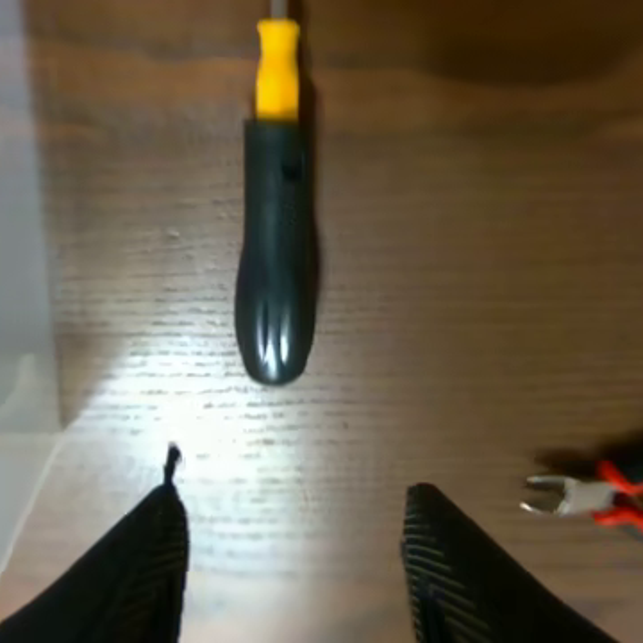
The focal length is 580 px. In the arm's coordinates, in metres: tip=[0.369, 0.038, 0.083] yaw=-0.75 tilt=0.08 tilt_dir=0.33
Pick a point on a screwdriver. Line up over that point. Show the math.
Screwdriver: pixel (275, 286)
Spot straight below the gripper: (284, 346)
Gap right in the picture ~ -0.003 m
Gap up in the picture ~ 0.018 m
Picture right, in the arm's axes = (cos(yaw), sin(yaw)) = (cos(-0.75), sin(-0.75)) = (0.732, -0.682)
Picture up, in the arm's axes = (-sin(yaw), cos(yaw)) = (0.682, 0.732)
Move = gap right * picture right + gap up * picture up = -0.003 * (0.732, -0.682) + 0.018 * (0.682, 0.732) = (0.010, 0.015) m
Target = tip + move = (0.369, 0.038) + (0.010, 0.015) = (0.379, 0.053) m
Distance to move = sqrt(0.010**2 + 0.015**2) = 0.018 m
Lined up to begin with (within 0.02 m)? 0.018 < 0.02, so yes
